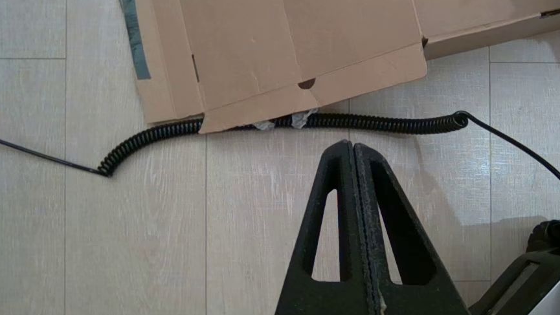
Quick one: depth of pixel (162, 99)? Use a full sentence.
Answer: In this image, the depth of pixel (162, 99) is roughly 24.1 in.
Estimate the distance between the camera and pixel (149, 224). Use a full sentence.
Answer: The distance between the camera and pixel (149, 224) comes out to 23.9 in.
What depth does the camera see pixel (452, 70) at? Use a full sentence.
Answer: The camera depth at pixel (452, 70) is 22.9 in.
Looking at this photo, what's the depth of pixel (77, 44)? Use a full sentence.
Answer: In camera coordinates, pixel (77, 44) has a depth of 24.6 in.
